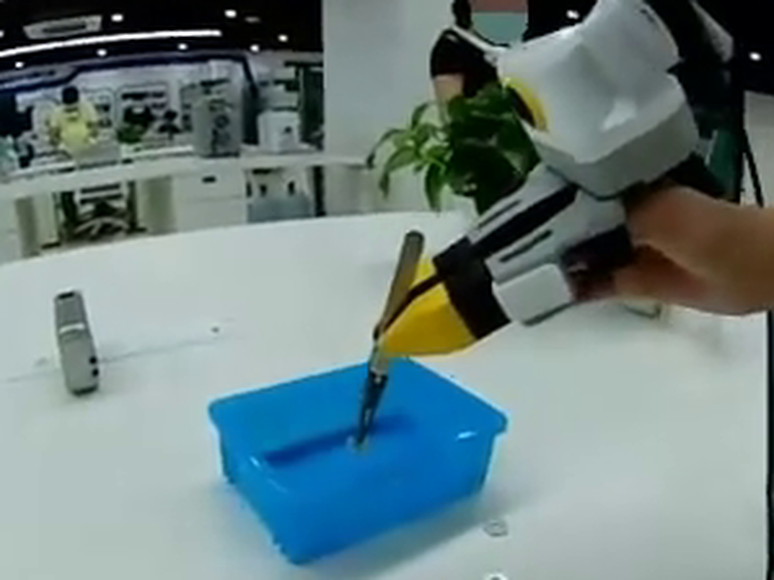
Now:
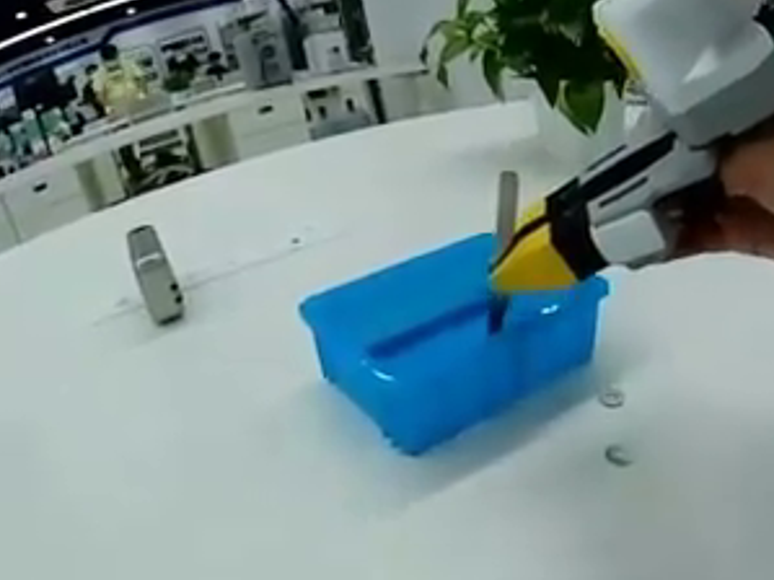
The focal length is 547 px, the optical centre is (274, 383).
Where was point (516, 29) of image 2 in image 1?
[464, 148]
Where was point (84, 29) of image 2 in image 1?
[53, 61]
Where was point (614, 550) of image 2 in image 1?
out of view
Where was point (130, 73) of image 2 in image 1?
[86, 116]
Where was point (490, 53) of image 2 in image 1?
[435, 168]
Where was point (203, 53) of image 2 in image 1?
[160, 108]
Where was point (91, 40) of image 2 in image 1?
[58, 73]
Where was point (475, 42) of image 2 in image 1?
[421, 156]
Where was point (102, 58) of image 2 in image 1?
[63, 94]
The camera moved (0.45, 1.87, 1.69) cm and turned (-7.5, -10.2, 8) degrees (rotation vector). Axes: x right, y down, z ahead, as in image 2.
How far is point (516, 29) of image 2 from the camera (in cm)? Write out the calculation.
Same point in image 1: (464, 148)
Lens distortion: too large to triangulate
Estimated depth: about 55.3 cm
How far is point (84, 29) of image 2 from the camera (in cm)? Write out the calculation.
Same point in image 1: (53, 61)
Lens distortion: too large to triangulate
Estimated depth: about 444.0 cm
